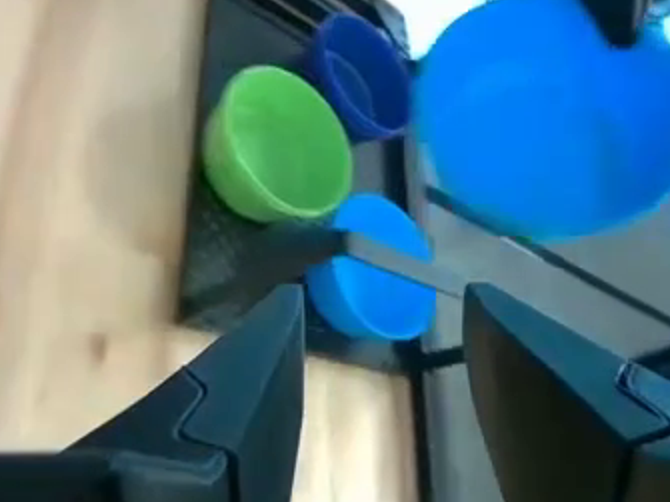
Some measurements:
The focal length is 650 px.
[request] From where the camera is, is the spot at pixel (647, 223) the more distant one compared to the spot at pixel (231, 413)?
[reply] yes
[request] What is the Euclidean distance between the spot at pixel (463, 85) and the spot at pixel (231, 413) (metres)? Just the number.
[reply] 0.284
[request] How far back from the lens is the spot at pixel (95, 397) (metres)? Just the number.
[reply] 0.373
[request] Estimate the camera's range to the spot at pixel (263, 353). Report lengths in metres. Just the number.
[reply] 0.079
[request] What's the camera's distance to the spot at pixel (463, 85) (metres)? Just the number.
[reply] 0.321
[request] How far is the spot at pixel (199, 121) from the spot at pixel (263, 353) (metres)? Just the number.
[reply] 0.437
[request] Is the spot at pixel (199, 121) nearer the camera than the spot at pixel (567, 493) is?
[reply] no
